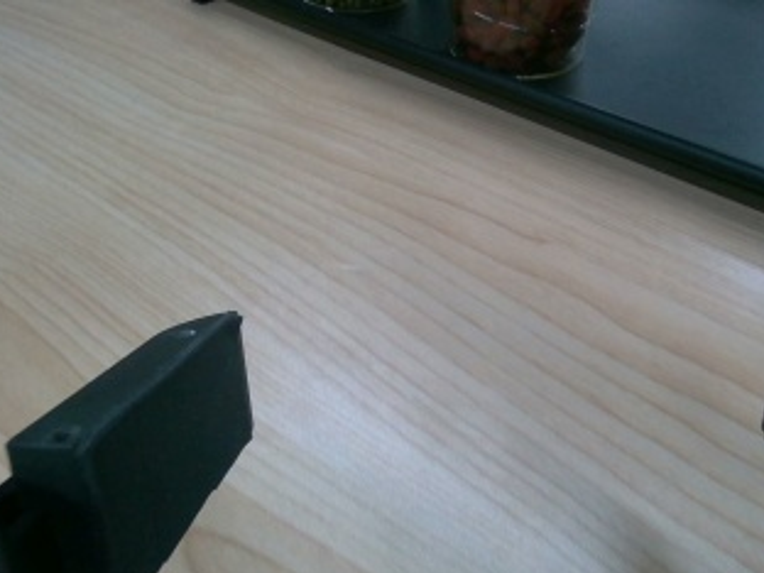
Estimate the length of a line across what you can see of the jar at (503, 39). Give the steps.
Real size ≈ 5.5 cm
Opposite edges: (454, 39), (581, 39)
Apparent size = 581 - 454 = 127 px
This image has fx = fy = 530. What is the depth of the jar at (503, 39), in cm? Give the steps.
Depth = focal length · real size / apparent size = 530 · 5.5 / 127 = 23.0 cm
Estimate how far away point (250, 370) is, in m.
0.143
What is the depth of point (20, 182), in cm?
19.0
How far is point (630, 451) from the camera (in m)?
0.132
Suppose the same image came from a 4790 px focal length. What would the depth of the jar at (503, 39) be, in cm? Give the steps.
Depth = focal length · real size / apparent size = 4790 · 5.5 / 127 = 207.4 cm
